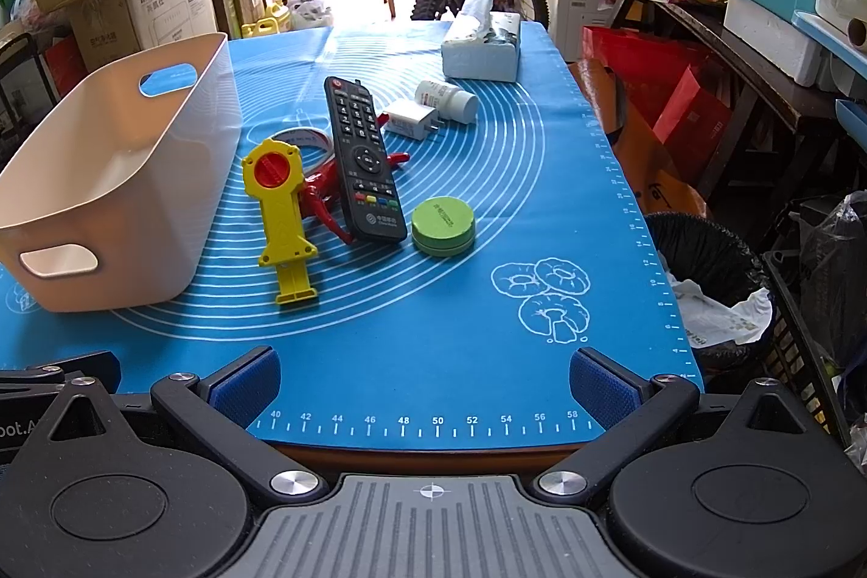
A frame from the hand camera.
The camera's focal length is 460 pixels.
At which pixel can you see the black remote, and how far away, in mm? 364,160, 342 mm
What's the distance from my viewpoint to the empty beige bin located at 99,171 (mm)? 417
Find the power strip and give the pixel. can't see any power strip
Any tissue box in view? yes
